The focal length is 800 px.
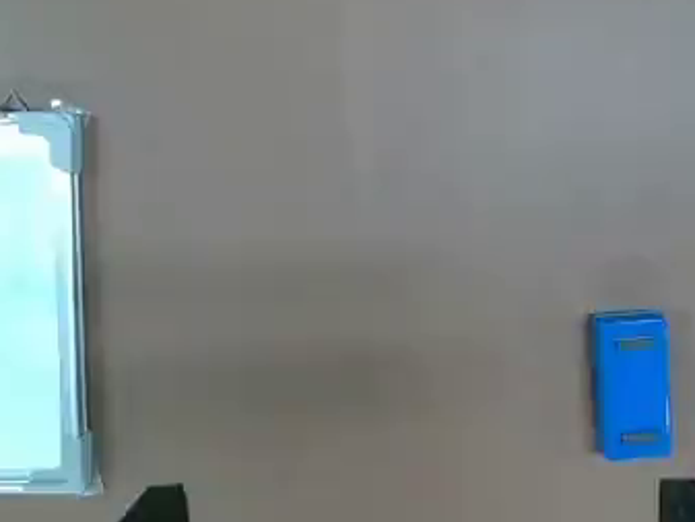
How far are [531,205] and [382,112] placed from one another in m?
0.135

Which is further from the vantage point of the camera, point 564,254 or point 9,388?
point 9,388

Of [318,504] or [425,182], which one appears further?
[318,504]

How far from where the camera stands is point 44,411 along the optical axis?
0.672 meters

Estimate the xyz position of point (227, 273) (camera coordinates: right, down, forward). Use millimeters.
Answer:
(-91, 9, 647)

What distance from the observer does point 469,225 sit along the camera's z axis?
615 mm

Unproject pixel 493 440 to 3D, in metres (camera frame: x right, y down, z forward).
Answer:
(0.117, 0.142, 0.633)

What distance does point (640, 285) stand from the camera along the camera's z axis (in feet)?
1.971

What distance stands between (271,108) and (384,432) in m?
0.269

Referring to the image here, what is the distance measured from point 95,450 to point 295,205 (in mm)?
253

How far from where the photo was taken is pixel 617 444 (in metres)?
0.588

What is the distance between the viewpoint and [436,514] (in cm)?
64.8

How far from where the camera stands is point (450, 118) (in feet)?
1.990

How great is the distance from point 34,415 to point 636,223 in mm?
492

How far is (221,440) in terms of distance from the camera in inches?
26.18

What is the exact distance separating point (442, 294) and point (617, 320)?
13.6 centimetres

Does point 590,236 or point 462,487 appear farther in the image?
point 462,487

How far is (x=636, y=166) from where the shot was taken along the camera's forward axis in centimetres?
59.0

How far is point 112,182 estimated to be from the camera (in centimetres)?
65.1

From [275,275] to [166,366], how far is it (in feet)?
0.371

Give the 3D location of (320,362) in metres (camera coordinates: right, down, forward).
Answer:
(-0.019, 0.079, 0.645)
